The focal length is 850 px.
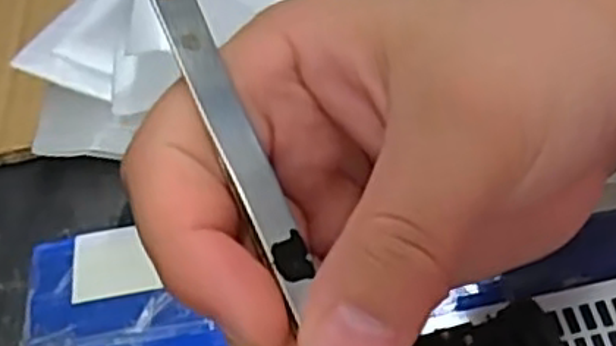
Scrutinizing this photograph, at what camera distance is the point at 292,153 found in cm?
16.2

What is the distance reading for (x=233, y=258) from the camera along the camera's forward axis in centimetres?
14.4

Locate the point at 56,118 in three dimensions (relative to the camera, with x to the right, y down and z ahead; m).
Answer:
(-0.091, -0.019, 0.328)

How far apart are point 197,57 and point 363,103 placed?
0.101 feet

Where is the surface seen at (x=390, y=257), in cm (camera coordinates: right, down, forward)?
(1.4, 1.4, 13.7)

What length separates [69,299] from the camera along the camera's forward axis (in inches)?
11.05

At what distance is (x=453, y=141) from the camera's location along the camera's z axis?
5.52 inches

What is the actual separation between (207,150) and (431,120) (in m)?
0.04

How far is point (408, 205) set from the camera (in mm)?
138

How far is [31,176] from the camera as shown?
0.34 meters

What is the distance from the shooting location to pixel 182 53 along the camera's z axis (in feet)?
0.52

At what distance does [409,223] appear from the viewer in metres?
0.14

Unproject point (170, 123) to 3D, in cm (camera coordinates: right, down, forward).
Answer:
(-2.4, -0.8, 15.5)

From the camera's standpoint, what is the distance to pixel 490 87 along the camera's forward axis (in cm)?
14.6
